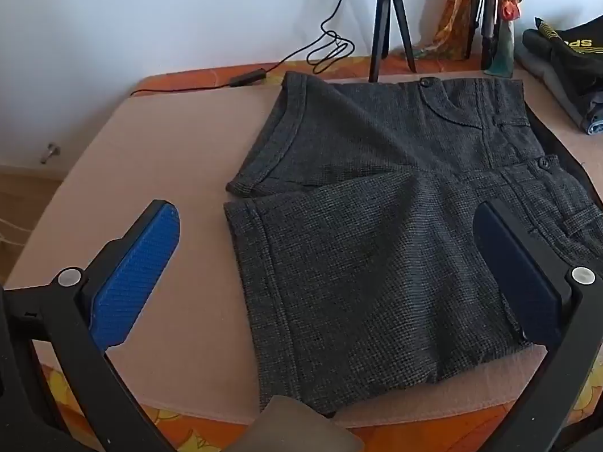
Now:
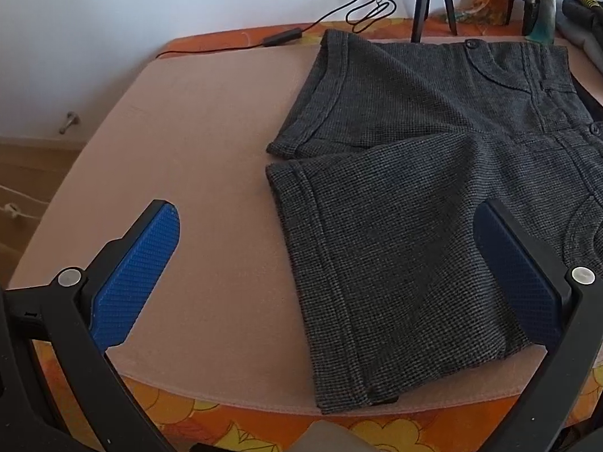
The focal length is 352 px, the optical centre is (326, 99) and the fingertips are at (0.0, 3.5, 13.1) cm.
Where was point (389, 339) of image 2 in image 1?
[326, 361]
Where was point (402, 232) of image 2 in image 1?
[343, 266]
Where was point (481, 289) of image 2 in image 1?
[410, 319]
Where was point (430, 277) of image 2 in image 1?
[365, 307]
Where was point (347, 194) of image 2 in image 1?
[294, 230]
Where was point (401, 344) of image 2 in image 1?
[336, 366]
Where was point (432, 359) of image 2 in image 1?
[361, 380]
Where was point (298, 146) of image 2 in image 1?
[254, 185]
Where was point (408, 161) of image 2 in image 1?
[352, 200]
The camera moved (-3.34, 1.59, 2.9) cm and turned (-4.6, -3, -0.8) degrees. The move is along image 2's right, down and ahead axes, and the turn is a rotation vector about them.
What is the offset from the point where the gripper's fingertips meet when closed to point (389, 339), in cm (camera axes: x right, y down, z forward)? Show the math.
Match in image 1: (326, 361)
Lens distortion: too large to triangulate
Depth by eye ≈ 19.4 cm
Right of the camera ≈ 4.3 cm
Down from the camera ≈ 16.3 cm
From the fingertips = (right, down, depth) - fingertips = (4.3, 16.3, 19.4) - (0.0, 3.5, 13.1) = (4.3, 12.8, 6.3) cm
Between the fingers? no
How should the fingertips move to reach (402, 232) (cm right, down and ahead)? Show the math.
Match in image 1: (343, 266)
Lens distortion: too large to triangulate
Depth by eye ≈ 26.4 cm
Right of the camera ≈ 6.1 cm
Down from the camera ≈ 10.8 cm
From the fingertips = (right, down, depth) - fingertips = (6.1, 10.8, 26.4) - (0.0, 3.5, 13.1) = (6.1, 7.3, 13.3) cm
Between the fingers? no
